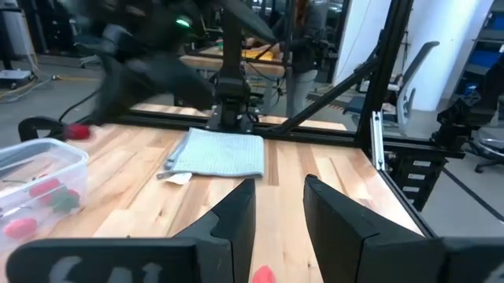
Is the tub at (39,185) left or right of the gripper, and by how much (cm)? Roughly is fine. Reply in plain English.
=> About 28 cm to the left.
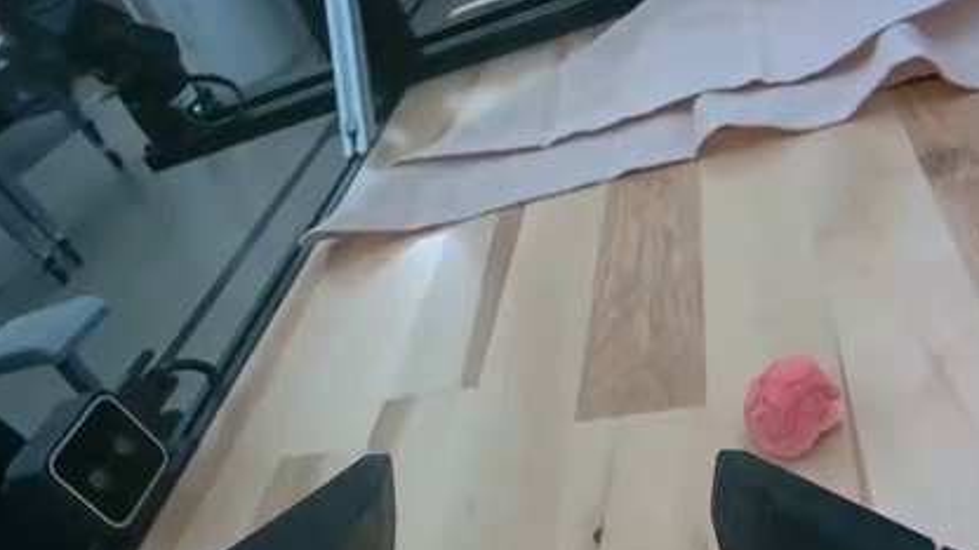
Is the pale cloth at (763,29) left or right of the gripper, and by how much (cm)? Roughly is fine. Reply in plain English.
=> About 15 cm to the right.
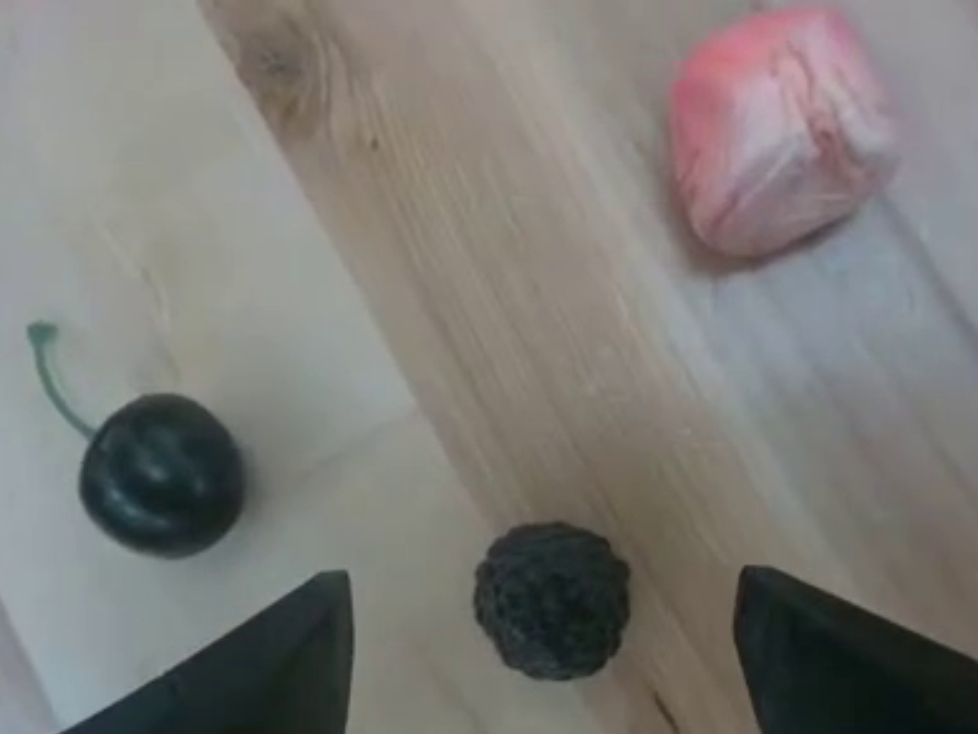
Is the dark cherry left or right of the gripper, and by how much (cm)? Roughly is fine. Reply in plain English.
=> About 6 cm to the left.
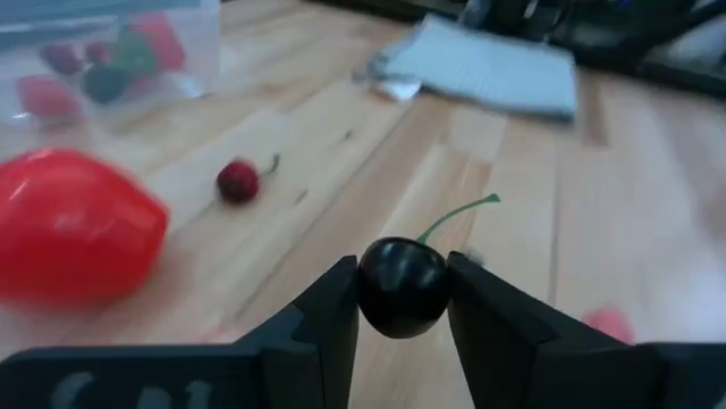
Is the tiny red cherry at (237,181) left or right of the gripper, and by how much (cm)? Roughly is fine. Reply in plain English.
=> About 8 cm to the left.
